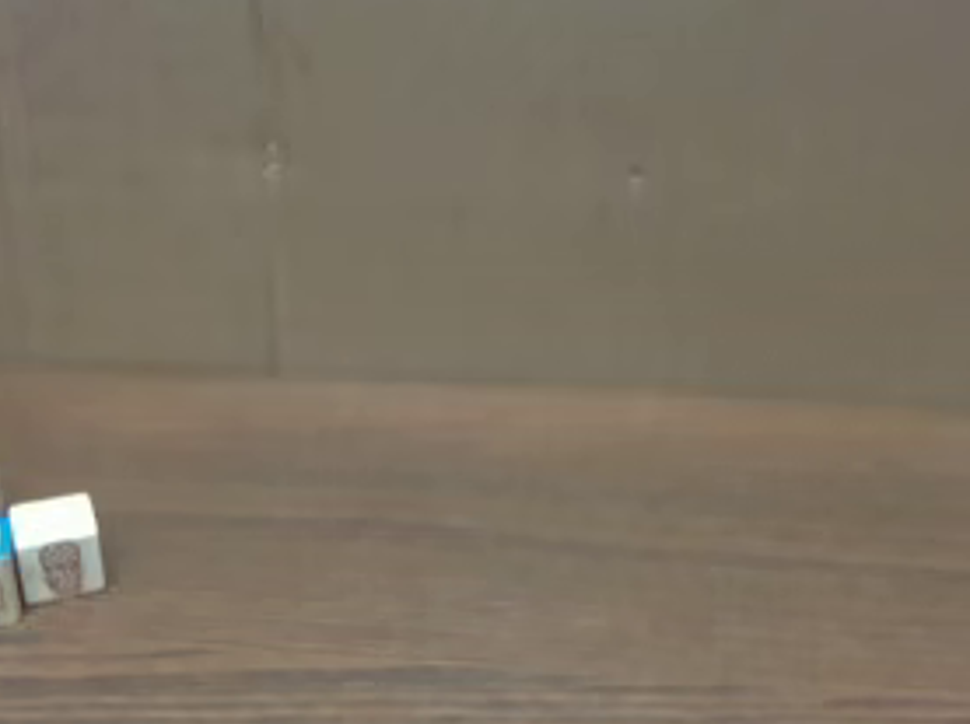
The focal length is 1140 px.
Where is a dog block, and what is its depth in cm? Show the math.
Pixel: (54, 522)
Edges: (47, 501), (68, 597)
Apparent size = √((68 − 47)² + (597 − 501)²) = 98 px
Actual size ≈ 3.8 cm
Depth = focal length × actual size ÷ apparent size = 1140 × 3.8 ÷ 98 = 44.2 cm
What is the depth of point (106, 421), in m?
0.592
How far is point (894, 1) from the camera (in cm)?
53.7
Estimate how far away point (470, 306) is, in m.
0.623
